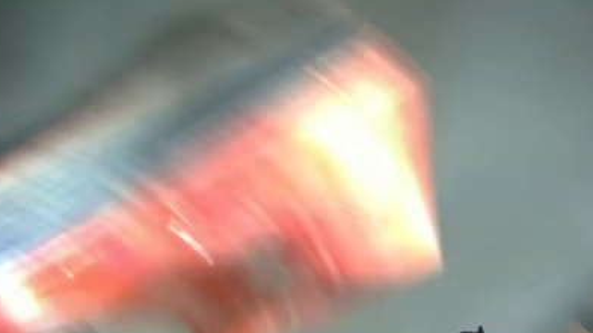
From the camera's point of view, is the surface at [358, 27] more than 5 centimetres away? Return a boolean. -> true
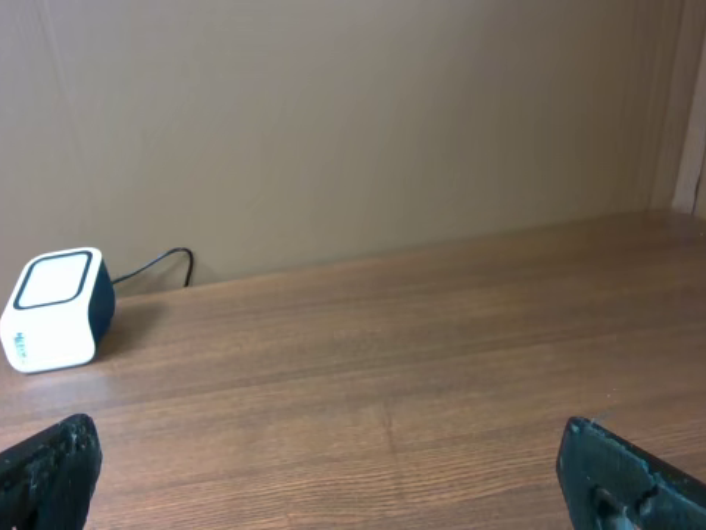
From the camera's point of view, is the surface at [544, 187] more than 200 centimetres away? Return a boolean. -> false
